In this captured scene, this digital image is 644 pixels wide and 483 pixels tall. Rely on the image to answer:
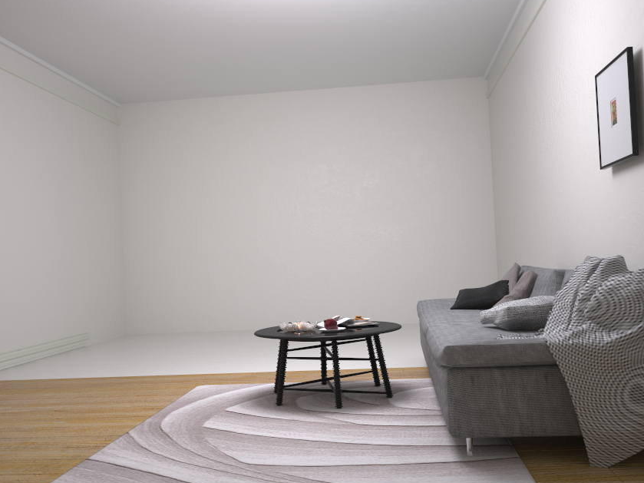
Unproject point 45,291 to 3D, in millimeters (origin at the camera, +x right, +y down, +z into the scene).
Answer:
(-2965, 536, 7289)

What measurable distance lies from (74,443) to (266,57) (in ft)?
17.3

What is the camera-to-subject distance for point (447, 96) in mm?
9046

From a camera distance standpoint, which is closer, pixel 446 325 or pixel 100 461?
pixel 100 461

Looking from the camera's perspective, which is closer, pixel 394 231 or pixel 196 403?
pixel 196 403

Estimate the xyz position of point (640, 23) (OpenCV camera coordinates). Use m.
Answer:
(1.66, -1.14, 3.57)

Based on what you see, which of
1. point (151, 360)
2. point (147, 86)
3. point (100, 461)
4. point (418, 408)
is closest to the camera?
point (100, 461)

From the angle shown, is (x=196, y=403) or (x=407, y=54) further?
(x=407, y=54)

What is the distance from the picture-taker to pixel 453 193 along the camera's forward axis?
9.01 meters

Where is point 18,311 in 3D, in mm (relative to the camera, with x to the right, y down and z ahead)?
(-3013, 695, 6747)

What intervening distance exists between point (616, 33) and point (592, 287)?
1.77m

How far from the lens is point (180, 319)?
9357mm

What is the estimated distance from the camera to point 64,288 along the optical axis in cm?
771

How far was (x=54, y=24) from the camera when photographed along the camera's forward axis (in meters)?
6.38

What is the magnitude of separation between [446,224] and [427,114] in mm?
1495

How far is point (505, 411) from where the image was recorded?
2.82 metres

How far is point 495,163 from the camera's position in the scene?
863cm

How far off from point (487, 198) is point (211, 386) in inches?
209

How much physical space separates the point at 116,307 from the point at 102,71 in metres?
3.10

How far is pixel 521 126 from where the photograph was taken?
22.5 ft

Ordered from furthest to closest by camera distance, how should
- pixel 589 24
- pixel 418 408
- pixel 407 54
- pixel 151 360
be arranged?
1. pixel 407 54
2. pixel 151 360
3. pixel 589 24
4. pixel 418 408

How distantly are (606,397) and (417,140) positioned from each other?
667cm

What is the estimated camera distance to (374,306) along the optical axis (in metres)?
9.08
